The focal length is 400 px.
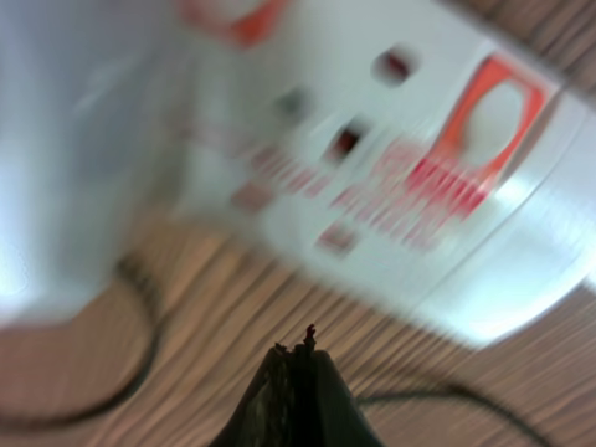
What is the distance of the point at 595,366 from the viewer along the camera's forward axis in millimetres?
158

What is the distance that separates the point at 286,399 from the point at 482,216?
5.7 cm

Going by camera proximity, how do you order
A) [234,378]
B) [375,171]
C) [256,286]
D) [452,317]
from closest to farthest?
[375,171] < [452,317] < [256,286] < [234,378]

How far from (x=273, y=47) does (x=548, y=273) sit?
8.3 cm

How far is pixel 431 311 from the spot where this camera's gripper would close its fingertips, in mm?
39

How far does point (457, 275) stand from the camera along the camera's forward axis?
10.0 centimetres

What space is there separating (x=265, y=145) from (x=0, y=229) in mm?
47

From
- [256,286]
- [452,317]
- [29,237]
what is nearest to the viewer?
[29,237]

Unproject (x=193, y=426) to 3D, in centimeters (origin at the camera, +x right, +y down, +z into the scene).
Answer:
(-5.3, 10.2, 20.3)

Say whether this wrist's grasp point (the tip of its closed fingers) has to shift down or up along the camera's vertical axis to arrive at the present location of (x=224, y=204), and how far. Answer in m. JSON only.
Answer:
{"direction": "up", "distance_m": 0.039}

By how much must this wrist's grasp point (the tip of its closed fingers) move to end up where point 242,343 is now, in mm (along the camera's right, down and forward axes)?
(-24, 14, 68)

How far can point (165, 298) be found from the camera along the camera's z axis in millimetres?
150

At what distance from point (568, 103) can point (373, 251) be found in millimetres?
51

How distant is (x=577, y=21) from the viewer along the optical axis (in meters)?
0.089

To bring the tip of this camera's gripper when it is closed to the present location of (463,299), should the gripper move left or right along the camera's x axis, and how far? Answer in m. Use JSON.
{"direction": "right", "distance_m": 0.042}

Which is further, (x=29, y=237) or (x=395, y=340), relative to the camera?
(x=395, y=340)

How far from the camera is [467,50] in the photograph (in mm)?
74

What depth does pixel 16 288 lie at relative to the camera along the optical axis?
0.073 m

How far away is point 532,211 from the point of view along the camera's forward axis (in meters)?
0.088

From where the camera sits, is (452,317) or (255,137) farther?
(452,317)

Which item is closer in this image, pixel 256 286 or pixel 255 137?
pixel 255 137

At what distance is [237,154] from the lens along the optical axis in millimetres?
85

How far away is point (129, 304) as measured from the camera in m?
0.153

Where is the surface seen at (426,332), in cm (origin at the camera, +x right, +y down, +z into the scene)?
(4.9, 4.1, 15.2)

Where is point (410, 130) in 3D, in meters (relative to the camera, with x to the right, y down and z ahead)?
(0.022, -0.018, 0.079)

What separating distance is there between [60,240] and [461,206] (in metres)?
0.078
